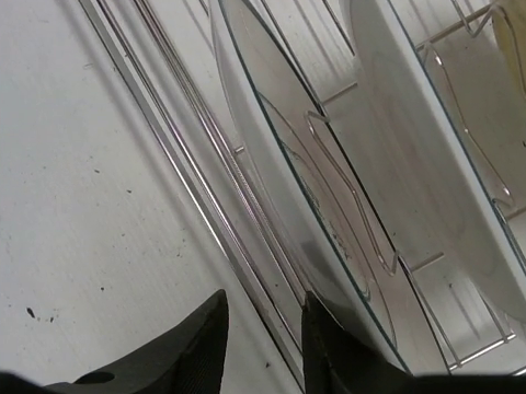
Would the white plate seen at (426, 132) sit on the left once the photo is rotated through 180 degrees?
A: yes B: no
A

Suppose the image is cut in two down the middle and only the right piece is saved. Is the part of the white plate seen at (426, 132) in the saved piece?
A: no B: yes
B

